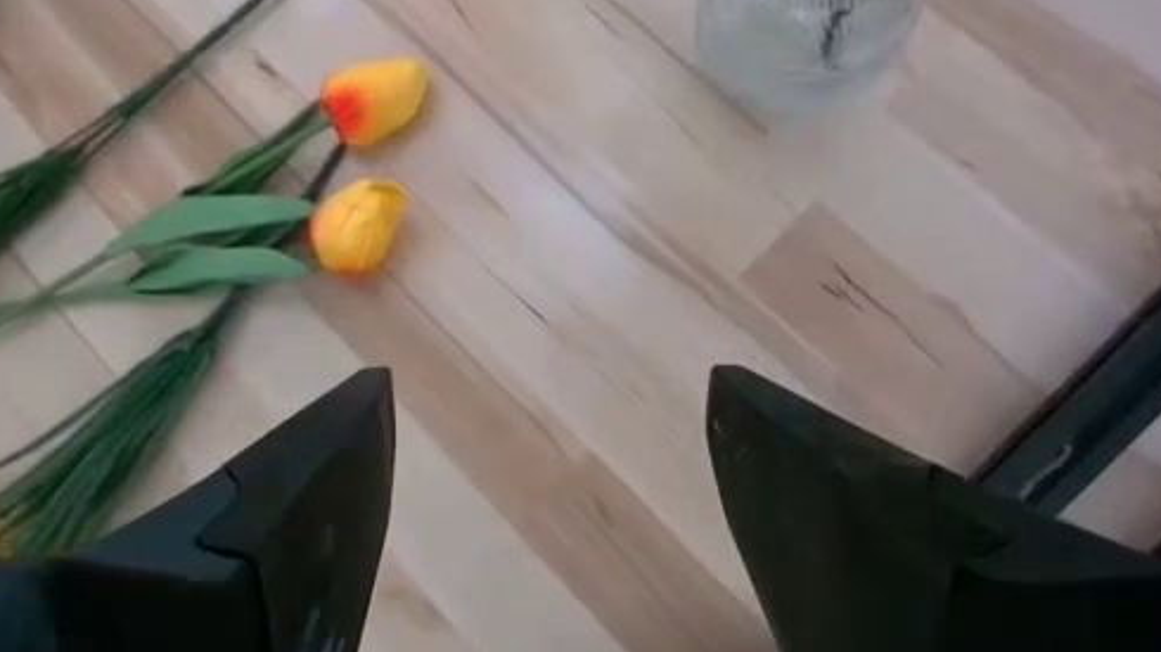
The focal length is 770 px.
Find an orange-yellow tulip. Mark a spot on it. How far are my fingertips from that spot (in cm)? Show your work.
Where the fingertips would meet: at (555, 401), depth ≈ 10.9 cm
Orange-yellow tulip: at (354, 224), depth ≈ 29.6 cm
Forward = object depth - fingertip depth = 29.6 - 10.9 = 18.7 cm
Right of the fingertips ≈ -5.9 cm
Down from the fingertips ≈ -3.6 cm
Total distance = √(forward² + right² + down²) = √(18.7² + (-5.9)² + (-3.6)²) = 19.9 cm
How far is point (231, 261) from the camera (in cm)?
31.3
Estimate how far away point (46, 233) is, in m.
0.361
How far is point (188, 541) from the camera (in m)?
0.060
